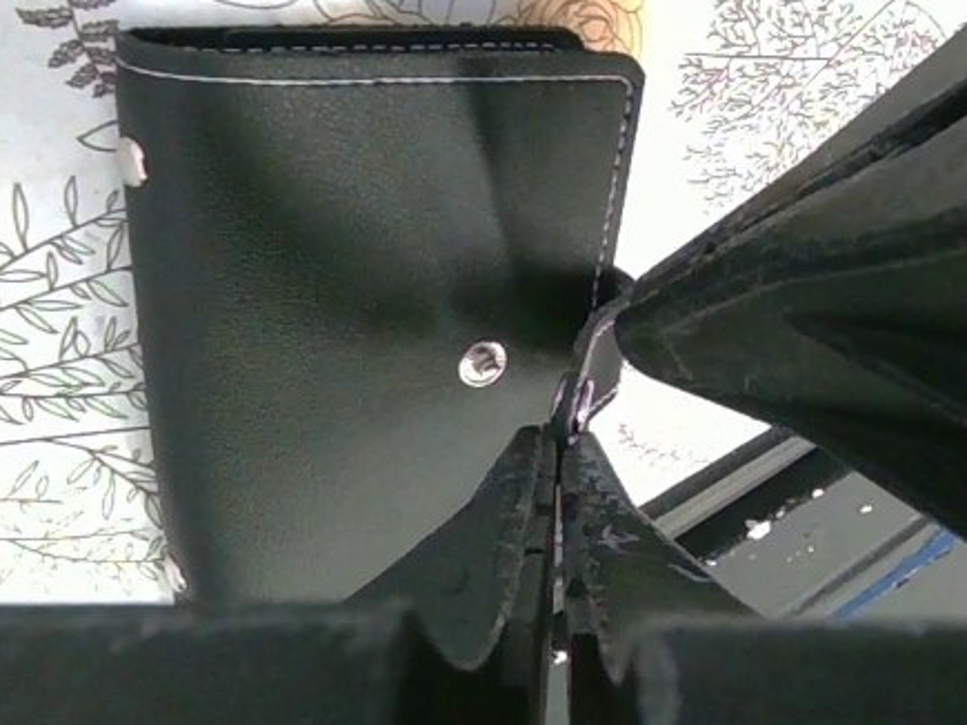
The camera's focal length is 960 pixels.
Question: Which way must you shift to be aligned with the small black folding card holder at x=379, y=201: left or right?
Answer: The small black folding card holder at x=379, y=201? left.

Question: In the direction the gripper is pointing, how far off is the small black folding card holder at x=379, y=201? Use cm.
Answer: 2.1 centimetres.

